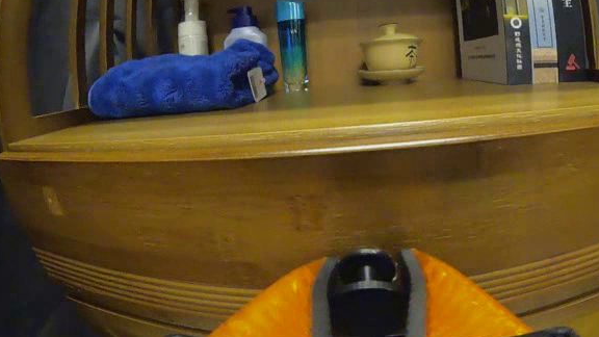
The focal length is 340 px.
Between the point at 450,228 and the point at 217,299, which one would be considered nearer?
the point at 450,228

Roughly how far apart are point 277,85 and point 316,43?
0.098 m

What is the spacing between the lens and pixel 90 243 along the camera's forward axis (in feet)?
0.644

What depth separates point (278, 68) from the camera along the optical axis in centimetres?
49.7

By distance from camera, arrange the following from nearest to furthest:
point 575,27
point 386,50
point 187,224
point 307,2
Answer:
point 187,224 < point 575,27 < point 386,50 < point 307,2

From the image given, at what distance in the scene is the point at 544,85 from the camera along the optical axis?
257 mm

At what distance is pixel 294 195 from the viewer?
15.6 cm

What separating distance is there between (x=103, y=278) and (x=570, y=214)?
29.8cm

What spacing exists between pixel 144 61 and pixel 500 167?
36.2 cm

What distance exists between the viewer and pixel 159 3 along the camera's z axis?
0.425 meters

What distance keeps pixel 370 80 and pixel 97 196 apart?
1.223ft

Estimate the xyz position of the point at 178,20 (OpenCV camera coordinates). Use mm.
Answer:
(-207, -259, 476)

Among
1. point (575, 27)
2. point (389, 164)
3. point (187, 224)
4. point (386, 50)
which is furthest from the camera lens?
point (386, 50)

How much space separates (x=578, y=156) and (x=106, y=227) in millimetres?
271

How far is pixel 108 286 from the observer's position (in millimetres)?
202

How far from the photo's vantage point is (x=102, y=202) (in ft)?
0.598

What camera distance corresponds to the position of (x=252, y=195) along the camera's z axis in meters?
0.160

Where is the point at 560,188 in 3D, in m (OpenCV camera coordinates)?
(0.129, 0.017, 0.136)

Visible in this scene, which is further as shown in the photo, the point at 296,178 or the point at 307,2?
the point at 307,2

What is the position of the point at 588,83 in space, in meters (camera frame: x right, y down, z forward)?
(0.287, -0.090, 0.242)

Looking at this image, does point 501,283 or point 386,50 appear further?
point 386,50

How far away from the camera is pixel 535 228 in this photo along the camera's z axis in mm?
146

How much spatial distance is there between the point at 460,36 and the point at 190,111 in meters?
0.387
